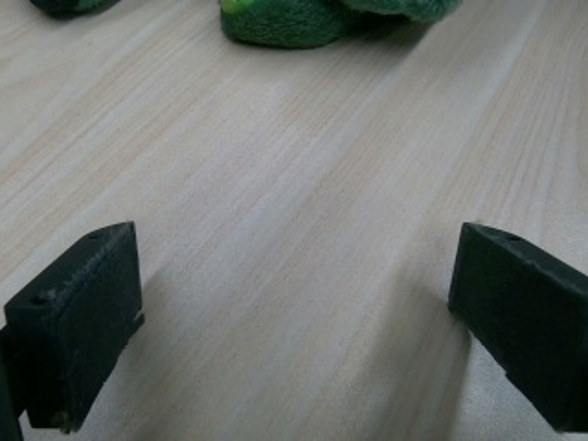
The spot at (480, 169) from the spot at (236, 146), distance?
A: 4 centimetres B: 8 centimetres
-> B
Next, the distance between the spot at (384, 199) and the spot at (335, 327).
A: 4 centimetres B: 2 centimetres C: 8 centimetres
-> A
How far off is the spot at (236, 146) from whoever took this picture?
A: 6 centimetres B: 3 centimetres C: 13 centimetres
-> C
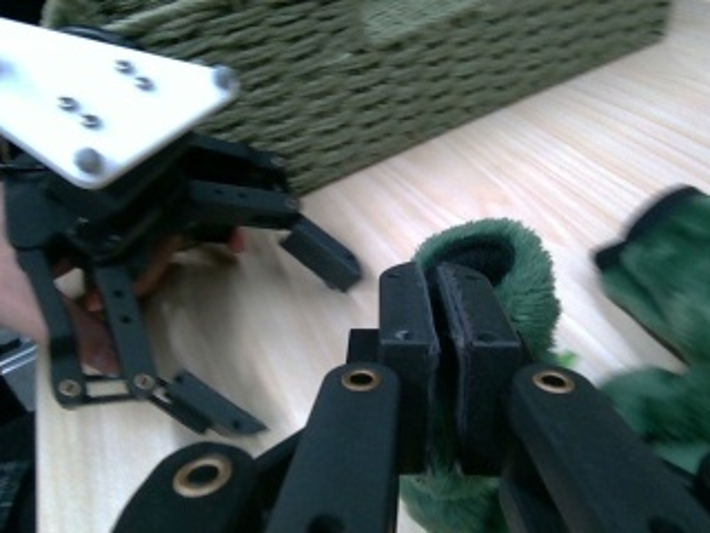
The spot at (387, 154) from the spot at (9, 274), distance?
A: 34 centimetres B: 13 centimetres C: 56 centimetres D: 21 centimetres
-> D
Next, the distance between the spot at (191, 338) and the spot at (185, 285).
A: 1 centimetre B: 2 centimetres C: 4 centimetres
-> C
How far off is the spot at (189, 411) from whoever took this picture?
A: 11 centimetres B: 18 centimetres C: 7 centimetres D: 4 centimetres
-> B
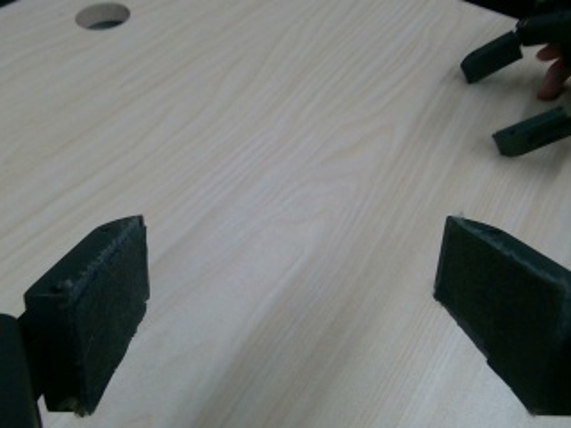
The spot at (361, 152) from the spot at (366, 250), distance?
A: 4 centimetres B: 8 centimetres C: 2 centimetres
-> B
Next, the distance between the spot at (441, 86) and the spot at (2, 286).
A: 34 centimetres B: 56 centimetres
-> A
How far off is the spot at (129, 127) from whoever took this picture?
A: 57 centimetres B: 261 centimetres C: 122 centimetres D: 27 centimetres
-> D
